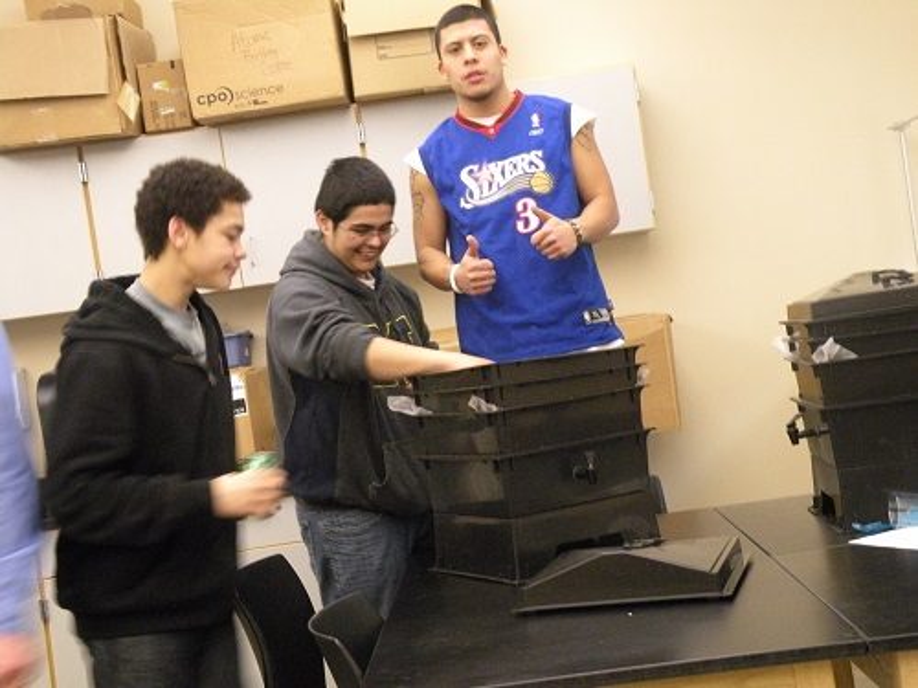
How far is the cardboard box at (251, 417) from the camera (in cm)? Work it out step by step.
Endpoints: (250, 366), (257, 452)
True size ≈ 28.9 cm
Apparent size = √((257 - 250)² + (452 - 366)²) = 86 px
Focal length ≈ 1120 px
Distance = focal length × true size / apparent size = 1120 × 28.9 / 86 = 376.4 cm
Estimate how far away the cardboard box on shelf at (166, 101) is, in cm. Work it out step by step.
Endpoints: (161, 61), (170, 131)
True size ≈ 24.7 cm
Apparent size = √((170 - 161)² + (131 - 61)²) = 71 px
Distance = focal length × true size / apparent size = 1120 × 24.7 / 71 = 389.6 cm
